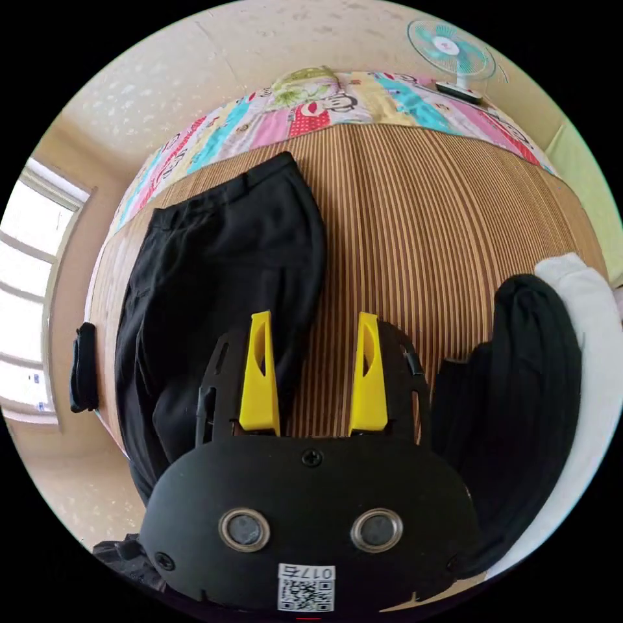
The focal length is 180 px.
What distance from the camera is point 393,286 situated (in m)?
0.177

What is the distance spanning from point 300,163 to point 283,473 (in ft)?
1.186

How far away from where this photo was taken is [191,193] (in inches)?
12.48

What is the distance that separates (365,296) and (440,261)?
9.7 centimetres

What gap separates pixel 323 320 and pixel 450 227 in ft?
0.639

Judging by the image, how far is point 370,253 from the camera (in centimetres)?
18.7

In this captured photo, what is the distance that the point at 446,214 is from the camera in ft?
0.558

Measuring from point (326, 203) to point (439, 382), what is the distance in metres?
0.245

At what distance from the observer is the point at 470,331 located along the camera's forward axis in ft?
0.488

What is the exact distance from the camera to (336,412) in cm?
17.3

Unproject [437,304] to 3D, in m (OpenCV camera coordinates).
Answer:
(0.128, -0.017, 0.162)

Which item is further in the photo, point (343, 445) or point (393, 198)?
point (393, 198)

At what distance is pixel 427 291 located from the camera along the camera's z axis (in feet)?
0.545

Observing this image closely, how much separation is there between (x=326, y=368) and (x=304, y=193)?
0.724 feet

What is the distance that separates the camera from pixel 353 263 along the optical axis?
7.48 inches

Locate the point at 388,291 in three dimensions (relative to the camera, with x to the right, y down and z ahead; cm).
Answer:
(7.8, -2.9, 17.7)

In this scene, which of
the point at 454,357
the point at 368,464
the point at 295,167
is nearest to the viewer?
the point at 368,464

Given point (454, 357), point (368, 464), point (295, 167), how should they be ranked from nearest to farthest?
point (368, 464) < point (454, 357) < point (295, 167)

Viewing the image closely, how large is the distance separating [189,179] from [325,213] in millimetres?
448

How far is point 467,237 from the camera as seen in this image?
0.159 meters

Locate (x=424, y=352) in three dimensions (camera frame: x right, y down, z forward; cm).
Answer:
(11.1, 3.1, 15.9)

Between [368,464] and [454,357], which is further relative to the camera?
[454,357]
